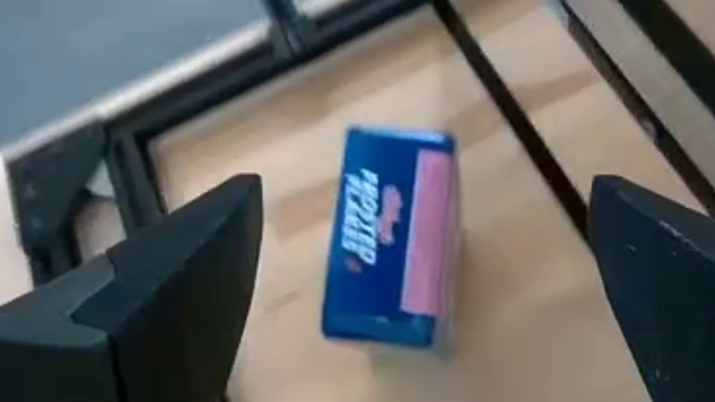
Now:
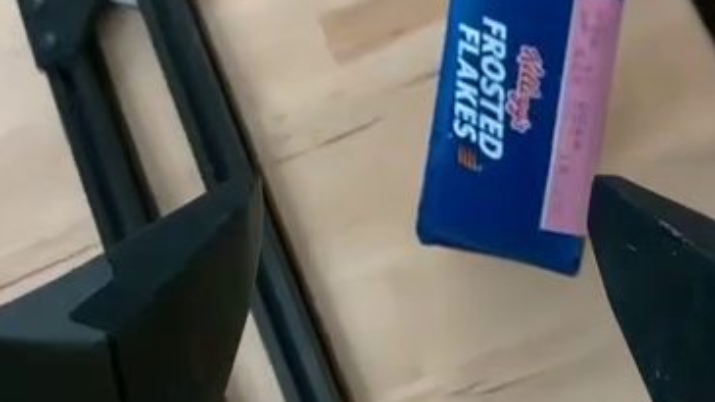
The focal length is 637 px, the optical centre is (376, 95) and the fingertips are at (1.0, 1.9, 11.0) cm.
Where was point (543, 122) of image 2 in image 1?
[401, 237]
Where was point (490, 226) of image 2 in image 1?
[369, 311]
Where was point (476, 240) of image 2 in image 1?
[361, 325]
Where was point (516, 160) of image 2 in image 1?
[384, 264]
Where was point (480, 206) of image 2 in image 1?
[363, 298]
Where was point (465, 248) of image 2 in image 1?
[353, 336]
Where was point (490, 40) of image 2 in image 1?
[366, 184]
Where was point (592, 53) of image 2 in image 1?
[431, 191]
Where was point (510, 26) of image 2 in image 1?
[379, 175]
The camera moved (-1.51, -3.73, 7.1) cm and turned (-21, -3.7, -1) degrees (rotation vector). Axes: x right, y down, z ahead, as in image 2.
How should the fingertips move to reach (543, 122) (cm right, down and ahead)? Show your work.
Match in image 1: (401, 237)
Lens distortion: small
With the camera's turn undone = (401, 237) rotated by (21, 3.7, 1) degrees = (442, 1)
Parallax in y = 1 − 122 = -121 px
Pixels from centre = 1 − 95 = -94 px
Depth = (focal length × move down − pixels from centre × move ahead) / parallax = (637 × (-3.73) − (-94) × 7.1) / (-121) = (-2376.01 − (-667.4)) / (-121) = -1708.61 / (-121) = 14.1 cm
Right of the camera = (x − centre x) × depth / focal length = (543 − 376) × 14.1 / 637 = 3.7 cm
Down from the camera = (y − centre y) × depth / focal length = (122 − 95) × 14.1 / 637 = 0.6 cm
From the fingertips = (right, down, depth) − fingertips = (3.7, 0.6, 14.1) − (1.0, 1.9, 11.0) = (2.7, -1.3, 3.1) cm
Would closing now pinch that exact spot? no
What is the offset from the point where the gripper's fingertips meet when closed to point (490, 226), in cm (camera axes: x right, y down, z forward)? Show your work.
Match in image 1: (369, 311)
Lens distortion: small
With the camera's turn undone = (369, 311) rotated by (21, 3.7, 1) degrees = (408, 70)
Parallax in y = 70 − 226 = -156 px
Pixels from centre = 70 − 95 = -25 px
Depth = (focal length × move down − pixels from centre × move ahead) / parallax = (637 × (-3.73) − (-25) × 7.1) / (-156) = (-2376.01 − (-177.5)) / (-156) = -2198.51 / (-156) = 14.1 cm
Right of the camera = (x − centre x) × depth / focal length = (490 − 376) × 14.1 / 637 = 2.5 cm
Down from the camera = (y − centre y) × depth / focal length = (226 − 95) × 14.1 / 637 = 2.9 cm
From the fingertips = (right, down, depth) − fingertips = (2.5, 2.9, 14.1) − (1.0, 1.9, 11.0) = (1.5, 1.0, 3.1) cm
Would closing now pinch that exact spot? no
